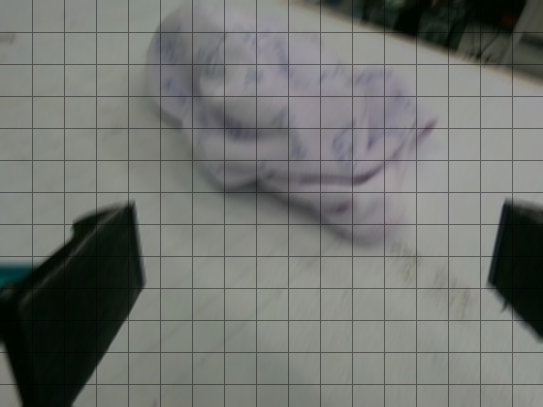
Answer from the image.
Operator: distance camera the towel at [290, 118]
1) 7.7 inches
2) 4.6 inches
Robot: 1
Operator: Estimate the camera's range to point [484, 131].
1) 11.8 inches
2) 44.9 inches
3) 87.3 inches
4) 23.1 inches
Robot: 1
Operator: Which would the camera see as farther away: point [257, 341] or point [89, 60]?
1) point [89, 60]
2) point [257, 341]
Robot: 1
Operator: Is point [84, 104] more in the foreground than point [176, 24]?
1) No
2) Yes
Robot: 1
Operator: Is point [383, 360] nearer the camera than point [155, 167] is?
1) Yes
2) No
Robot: 1
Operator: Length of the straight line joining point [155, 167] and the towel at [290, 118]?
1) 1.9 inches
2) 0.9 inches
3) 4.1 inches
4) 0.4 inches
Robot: 3
